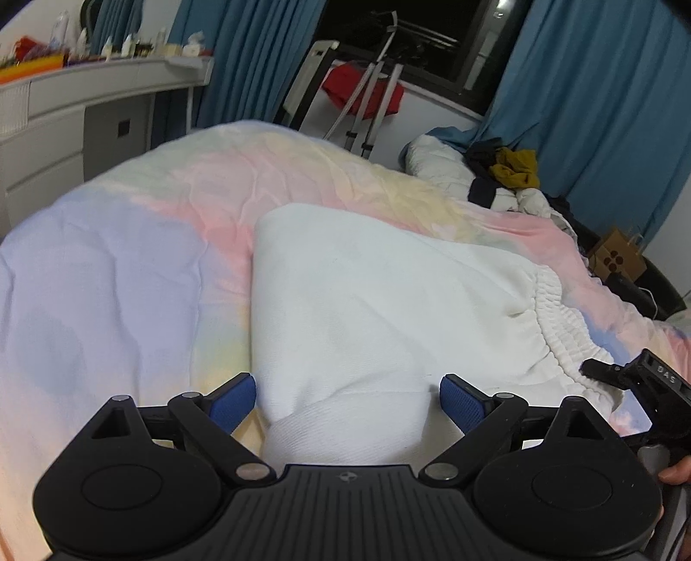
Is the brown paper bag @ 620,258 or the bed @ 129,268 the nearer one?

The bed is closest.

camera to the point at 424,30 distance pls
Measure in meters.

Depth: 1.308 m.

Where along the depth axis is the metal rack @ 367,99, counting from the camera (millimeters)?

I'd say 1315 mm.

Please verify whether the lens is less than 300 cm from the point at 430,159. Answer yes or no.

yes

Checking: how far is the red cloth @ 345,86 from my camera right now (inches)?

The red cloth @ 345,86 sits about 50.3 in away.

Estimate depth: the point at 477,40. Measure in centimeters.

It's 126.2 cm away.

